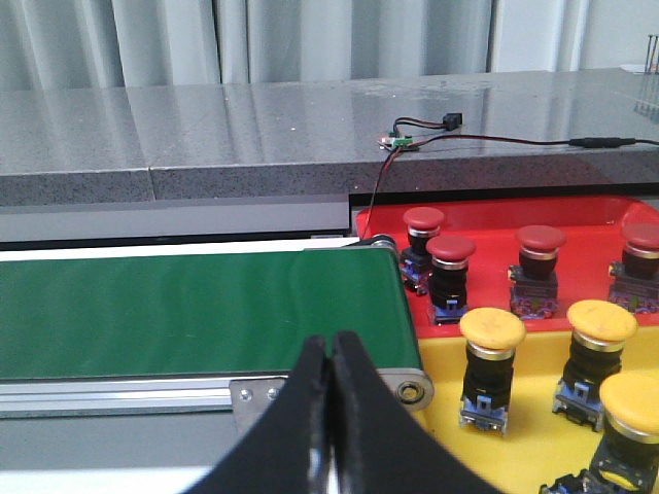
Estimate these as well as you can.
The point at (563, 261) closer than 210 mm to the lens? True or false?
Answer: false
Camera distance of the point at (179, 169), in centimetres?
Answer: around 56.0 cm
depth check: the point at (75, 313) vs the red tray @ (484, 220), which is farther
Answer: the red tray @ (484, 220)
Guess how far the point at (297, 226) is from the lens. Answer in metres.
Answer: around 0.610 m
